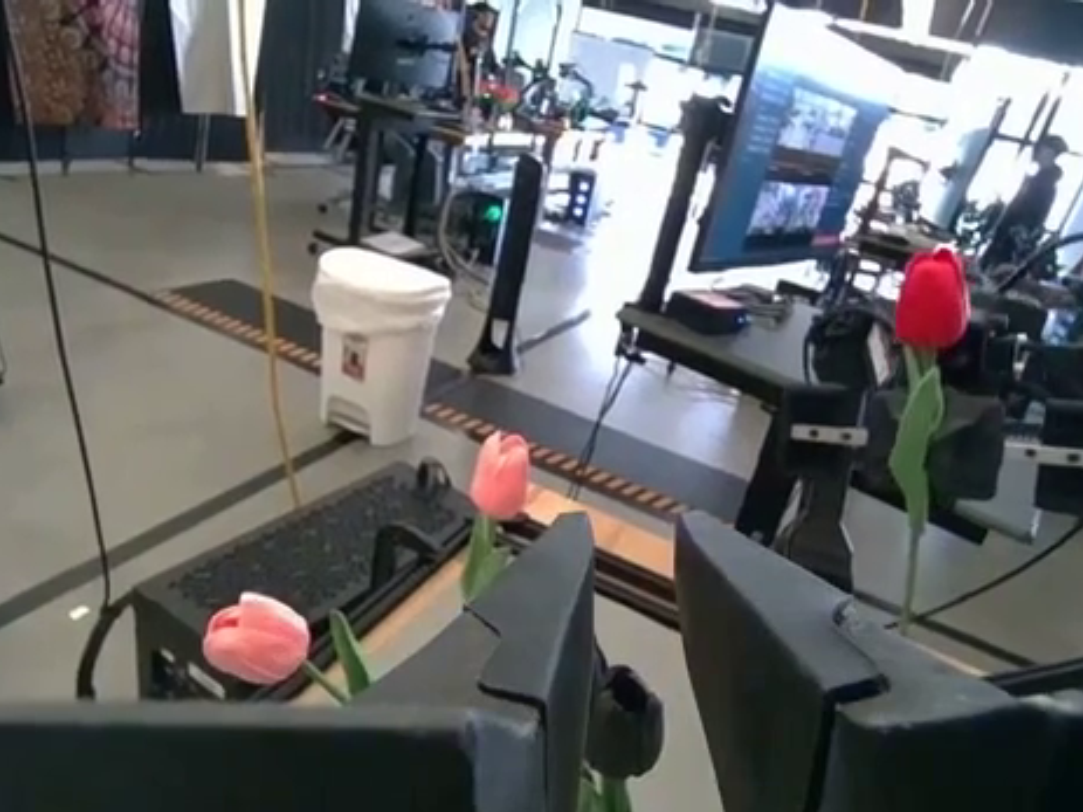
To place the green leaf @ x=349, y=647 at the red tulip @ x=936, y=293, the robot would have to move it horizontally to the right in the image.
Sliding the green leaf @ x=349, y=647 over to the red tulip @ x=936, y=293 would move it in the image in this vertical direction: up.
